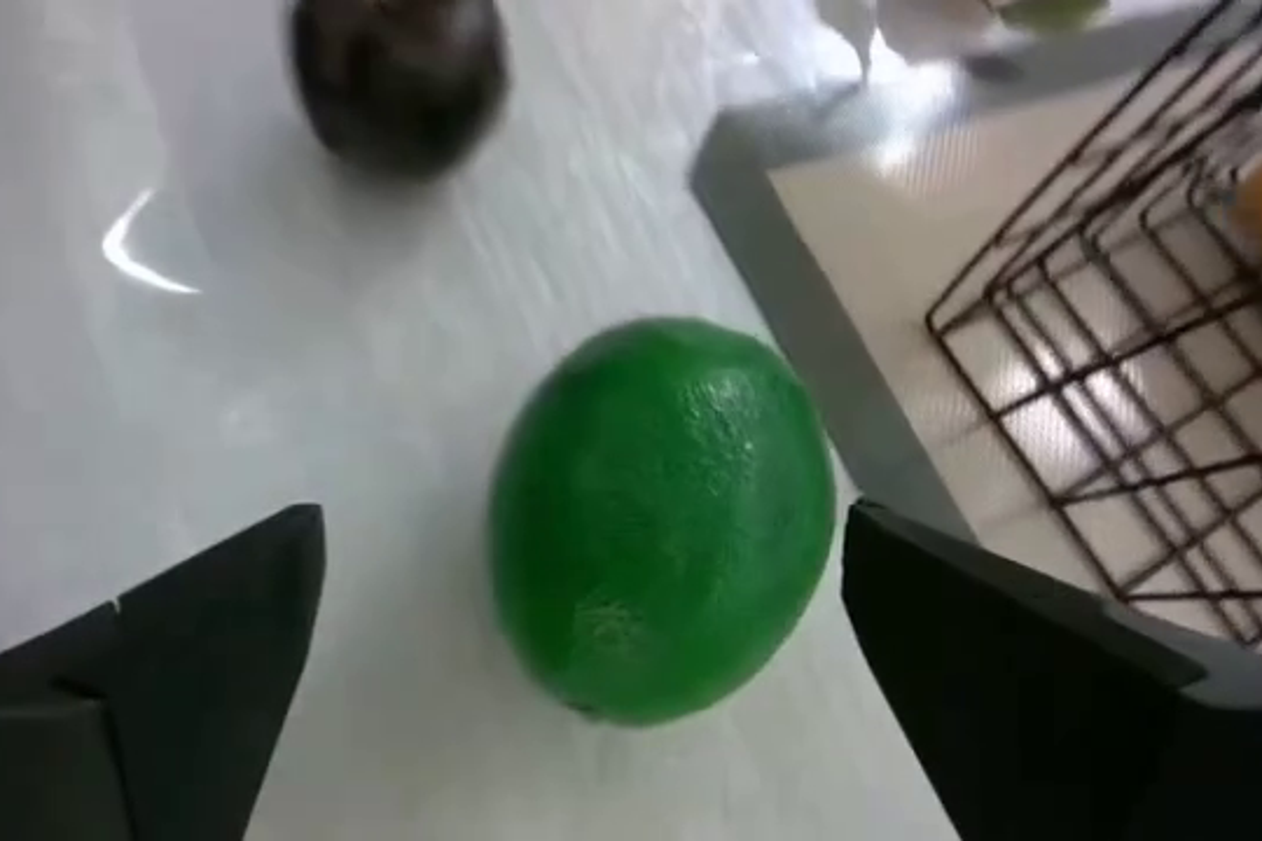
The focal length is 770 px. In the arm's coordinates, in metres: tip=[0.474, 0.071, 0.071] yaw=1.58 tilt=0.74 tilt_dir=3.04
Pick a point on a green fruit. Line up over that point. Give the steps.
Green fruit: at (662, 519)
Going straight down, the gripper lands at: (581, 572)
Offset right in the picture ~ 0.013 m
Offset up in the picture ~ 0.008 m
Picture right, in the arm's axes = (cos(yaw), sin(yaw)) = (cos(1.58), sin(1.58)) = (-0.009, 1.000)
Picture up, in the arm's axes = (-sin(yaw), cos(yaw)) = (-1.000, -0.009)
Move = offset right * picture right + offset up * picture up = 0.013 * (-0.009, 1.000) + 0.008 * (-1.000, -0.009) = (-0.008, 0.013) m
Goal = tip + move = (0.474, 0.071) + (-0.008, 0.013) = (0.466, 0.084) m
Length of the move = sqrt((-0.008)**2 + 0.013**2) = 0.015 m
Lined up before the move (within 0.02 m)? 0.015 < 0.02, so yes
